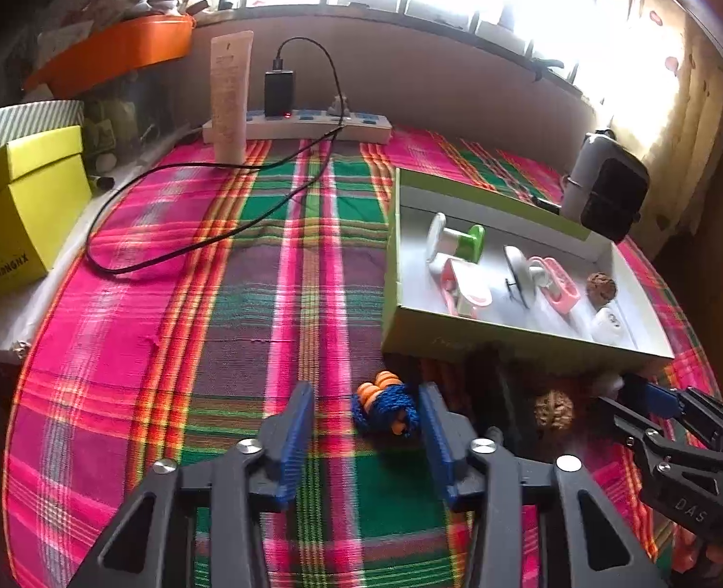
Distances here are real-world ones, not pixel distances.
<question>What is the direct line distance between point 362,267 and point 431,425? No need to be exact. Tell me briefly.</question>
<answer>Straight line: 5 inches.</answer>
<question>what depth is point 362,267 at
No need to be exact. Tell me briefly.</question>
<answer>Close to 7 inches.</answer>
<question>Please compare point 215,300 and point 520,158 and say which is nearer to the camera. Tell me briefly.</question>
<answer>That's point 215,300.</answer>
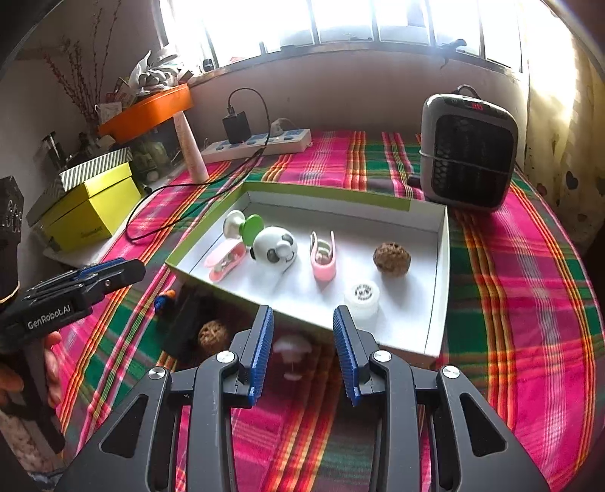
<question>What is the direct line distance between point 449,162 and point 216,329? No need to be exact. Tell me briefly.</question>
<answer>Straight line: 11 inches.</answer>
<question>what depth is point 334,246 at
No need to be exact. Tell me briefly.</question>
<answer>Close to 8 inches.</answer>
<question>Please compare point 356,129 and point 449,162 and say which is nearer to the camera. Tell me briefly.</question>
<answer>That's point 449,162.</answer>
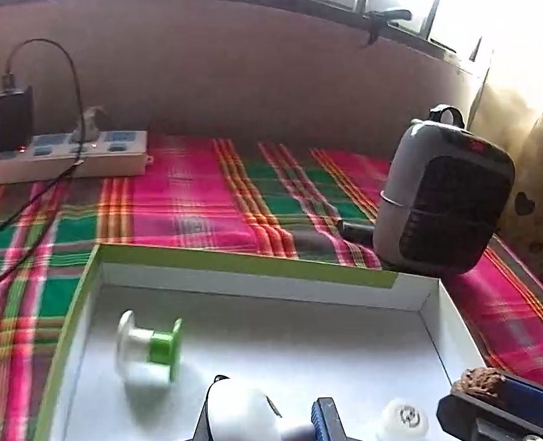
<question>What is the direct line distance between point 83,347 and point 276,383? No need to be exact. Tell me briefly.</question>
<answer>Straight line: 4 inches.</answer>
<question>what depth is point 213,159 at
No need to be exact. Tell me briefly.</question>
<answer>Close to 18 inches.</answer>
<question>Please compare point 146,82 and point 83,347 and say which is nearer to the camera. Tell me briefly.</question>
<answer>That's point 83,347.</answer>
